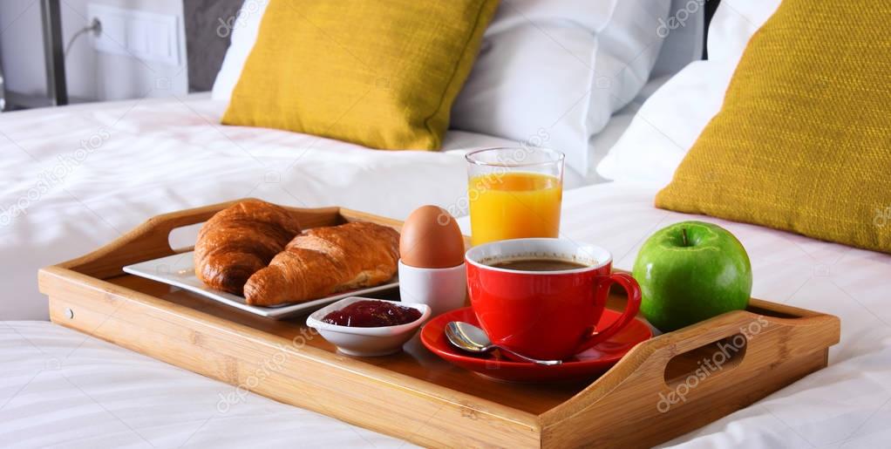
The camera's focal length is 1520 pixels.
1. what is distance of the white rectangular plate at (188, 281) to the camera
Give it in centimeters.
121.0 cm
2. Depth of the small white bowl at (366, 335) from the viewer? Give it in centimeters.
102.6 cm
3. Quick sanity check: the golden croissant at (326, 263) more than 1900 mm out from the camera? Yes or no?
no
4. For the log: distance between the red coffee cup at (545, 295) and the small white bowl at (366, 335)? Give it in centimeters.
12.9 cm
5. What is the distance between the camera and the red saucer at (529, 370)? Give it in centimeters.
98.1 cm
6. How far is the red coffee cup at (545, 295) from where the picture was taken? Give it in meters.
0.983 m
